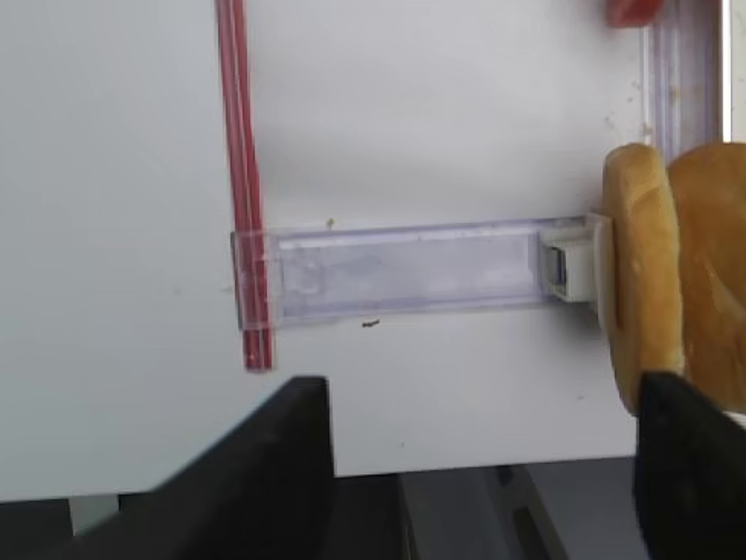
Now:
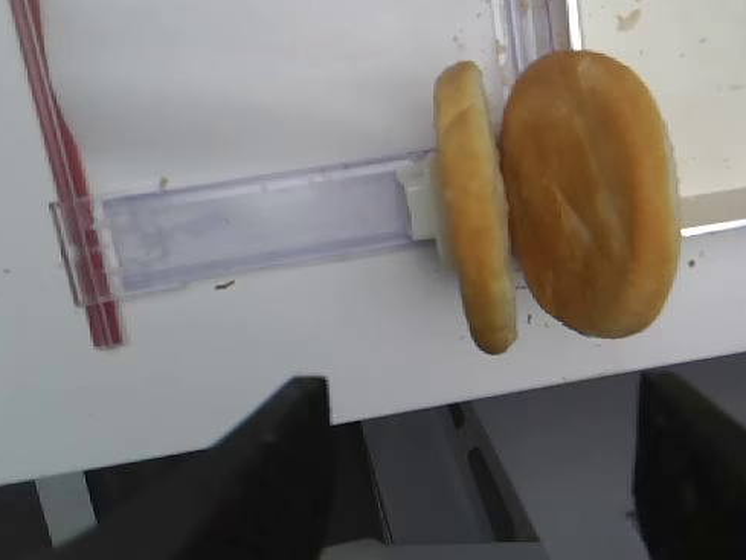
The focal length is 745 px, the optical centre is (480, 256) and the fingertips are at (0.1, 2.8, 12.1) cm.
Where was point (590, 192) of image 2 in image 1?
out of view
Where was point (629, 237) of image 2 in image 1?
out of view
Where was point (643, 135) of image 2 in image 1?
out of view
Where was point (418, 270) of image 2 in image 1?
[553, 328]
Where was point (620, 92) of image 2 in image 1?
out of view
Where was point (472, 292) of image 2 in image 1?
[648, 358]
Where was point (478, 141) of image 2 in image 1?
[667, 220]
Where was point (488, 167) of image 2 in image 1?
[675, 244]
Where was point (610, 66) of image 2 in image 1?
out of view
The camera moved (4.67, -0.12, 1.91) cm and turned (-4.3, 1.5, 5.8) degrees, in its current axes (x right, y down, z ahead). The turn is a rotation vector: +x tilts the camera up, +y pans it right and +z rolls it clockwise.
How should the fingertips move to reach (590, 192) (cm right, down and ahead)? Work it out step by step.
Match in image 1: out of view, so can't triangulate
Depth by eye: about 22.0 cm
Right of the camera = (x - centre x) * depth / focal length = (590 - 480) * 22.0 / 745 = 3.2 cm
Down from the camera = (y - centre y) * depth / focal length = (192 - 256) * 22.0 / 745 = -1.9 cm
From the fingertips = (right, down, depth) - fingertips = (3.2, -1.9, 22.0) - (0.1, 2.8, 12.1) = (3.1, -4.7, 9.9) cm
Would the fingertips close on that exact spot? no
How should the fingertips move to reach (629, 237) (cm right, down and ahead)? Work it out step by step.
Match in image 1: out of view, so can't triangulate
Depth by eye: about 20.7 cm
Right of the camera = (x - centre x) * depth / focal length = (629 - 480) * 20.7 / 745 = 4.1 cm
Down from the camera = (y - centre y) * depth / focal length = (237 - 256) * 20.7 / 745 = -0.5 cm
From the fingertips = (right, down, depth) - fingertips = (4.1, -0.5, 20.7) - (0.1, 2.8, 12.1) = (4.0, -3.3, 8.6) cm
Would the fingertips close on that exact spot? no
